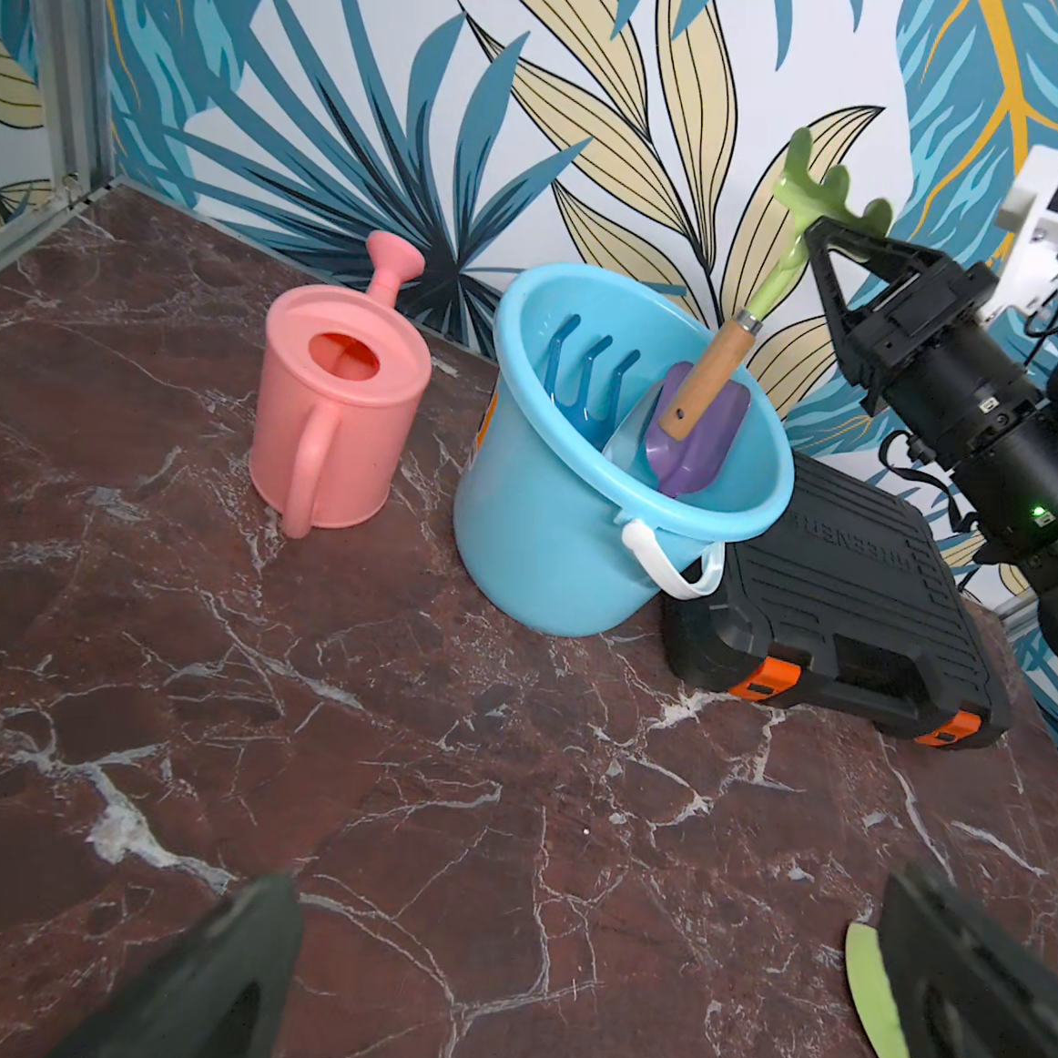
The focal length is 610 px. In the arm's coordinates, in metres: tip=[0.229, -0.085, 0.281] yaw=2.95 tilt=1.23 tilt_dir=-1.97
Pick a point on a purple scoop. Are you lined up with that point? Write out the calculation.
Purple scoop: pixel (700, 434)
Spot straight below the gripper: (283, 1029)
Error right in the image ≈ 0.168 m
Error up in the image ≈ 0.331 m
Image right, in the arm's axes = (cos(yaw), sin(yaw)) = (cos(2.95), sin(2.95)) = (-0.982, 0.190)
Image up, in the arm's axes = (-sin(yaw), cos(yaw)) = (-0.190, -0.982)
Move = error right * image right + error up * image up = 0.168 * (-0.982, 0.190) + 0.331 * (-0.190, -0.982) = (-0.228, -0.293) m
Goal = tip + move = (0.229, -0.085) + (-0.228, -0.293) = (0.001, -0.378) m
Length of the move = sqrt((-0.228)^2 + (-0.293)^2) = 0.371 m
Lined up (within 0.02 m)? 0.371 >= 0.02, so no
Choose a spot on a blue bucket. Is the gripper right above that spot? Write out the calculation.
Blue bucket: pixel (549, 550)
Spot straight below the gripper: (283, 1029)
Error right in the image ≈ 0.073 m
Error up in the image ≈ 0.223 m
Image right, in the arm's axes = (cos(yaw), sin(yaw)) = (cos(2.95), sin(2.95)) = (-0.982, 0.190)
Image up, in the arm's axes = (-sin(yaw), cos(yaw)) = (-0.190, -0.982)
Move = error right * image right + error up * image up = 0.073 * (-0.982, 0.190) + 0.223 * (-0.190, -0.982) = (-0.114, -0.205) m
Goal = tip + move = (0.229, -0.085) + (-0.114, -0.205) = (0.115, -0.290) m
Length of the move = sqrt((-0.114)^2 + (-0.205)^2) = 0.235 m
Lined up (within 0.02 m)? 0.235 >= 0.02, so no
